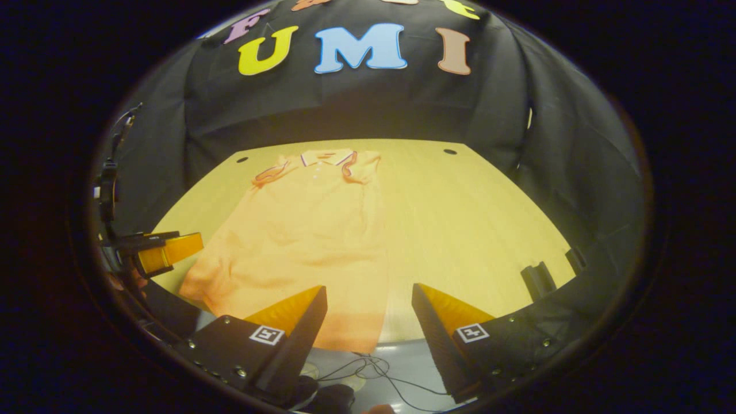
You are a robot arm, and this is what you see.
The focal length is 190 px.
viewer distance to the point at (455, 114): 0.624 m
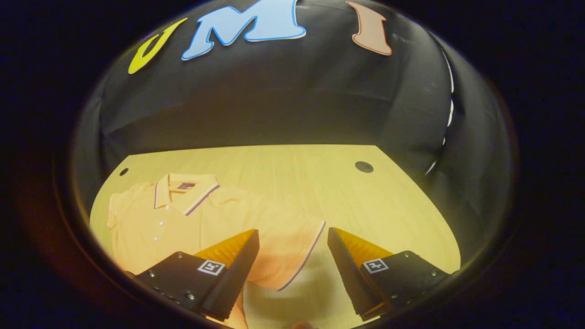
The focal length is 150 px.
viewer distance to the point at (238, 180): 0.301 m
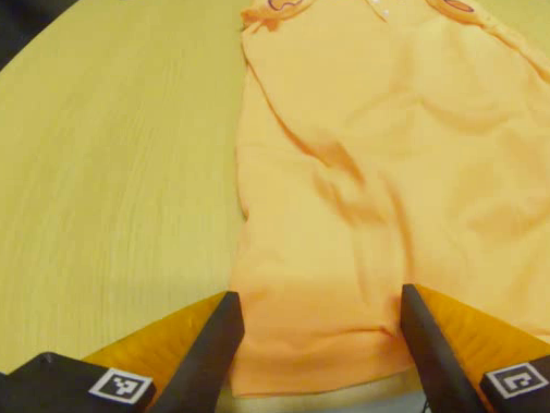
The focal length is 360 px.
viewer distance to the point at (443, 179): 0.213 m
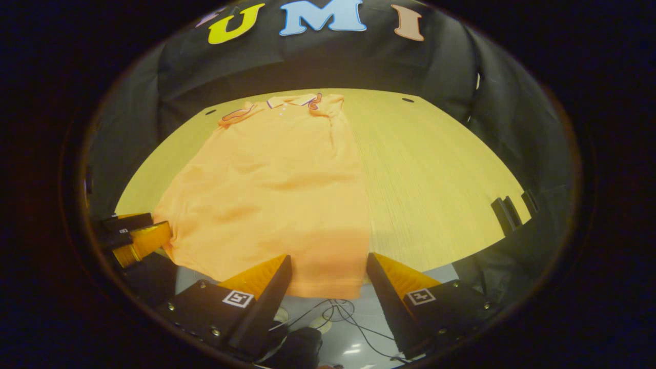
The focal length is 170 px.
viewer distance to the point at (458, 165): 0.243 m
